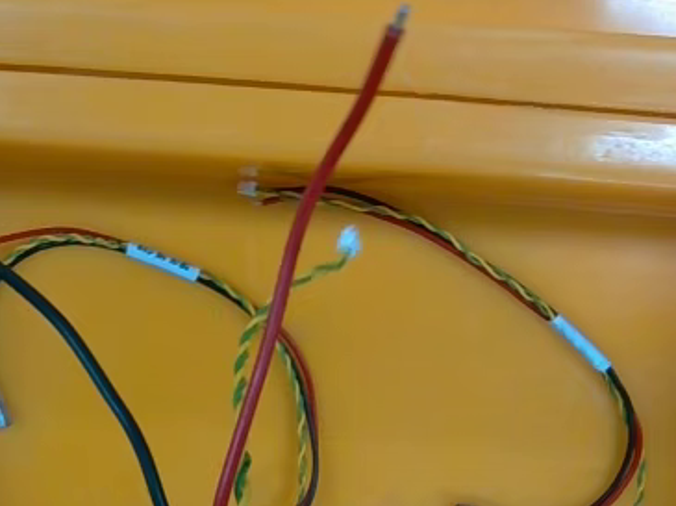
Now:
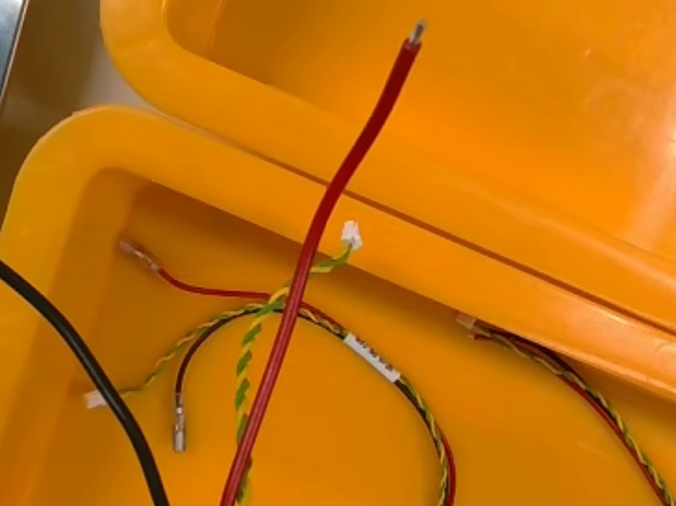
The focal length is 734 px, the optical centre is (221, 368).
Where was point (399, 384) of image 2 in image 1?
[201, 280]
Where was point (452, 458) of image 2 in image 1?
[292, 341]
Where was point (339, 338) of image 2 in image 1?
[120, 252]
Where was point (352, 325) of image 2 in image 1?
[129, 233]
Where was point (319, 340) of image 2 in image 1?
[100, 261]
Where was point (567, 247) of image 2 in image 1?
[222, 35]
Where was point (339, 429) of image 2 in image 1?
[160, 350]
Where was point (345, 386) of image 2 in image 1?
[147, 302]
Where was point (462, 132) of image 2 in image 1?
out of view
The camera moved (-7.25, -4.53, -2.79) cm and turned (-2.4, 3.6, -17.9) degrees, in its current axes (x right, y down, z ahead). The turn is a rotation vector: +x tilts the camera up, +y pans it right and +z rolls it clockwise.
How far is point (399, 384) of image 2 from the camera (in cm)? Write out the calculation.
Same point in image 1: (201, 280)
Lens distortion: small
Corrected for the turn = (201, 280) rotated by (2.4, -3.6, 17.9) degrees = (188, 240)
Shift in x = 188 - 399 = -211 px
Pixels from centre = 188 - 221 = -33 px
Depth = (focal length * move right - pixels from centre * move ahead) / shift = (734 * (-7.25) - (-33) * (-2.79)) / (-211) = (-5321.5 - 92.07) / (-211) = -5413.57 / (-211) = 25.7 cm
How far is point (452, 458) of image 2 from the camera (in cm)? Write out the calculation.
Same point in image 1: (292, 341)
Lens distortion: small
Corrected for the turn = (292, 341) rotated by (2.4, -3.6, 17.9) degrees = (256, 327)
Shift in x = 256 - 452 = -196 px
Pixels from centre = 256 - 221 = 35 px
Depth = (focal length * move right - pixels from centre * move ahead) / shift = (734 * (-7.25) - 35 * (-2.79)) / (-196) = (-5321.5 - (-97.65)) / (-196) = -5223.85 / (-196) = 26.7 cm
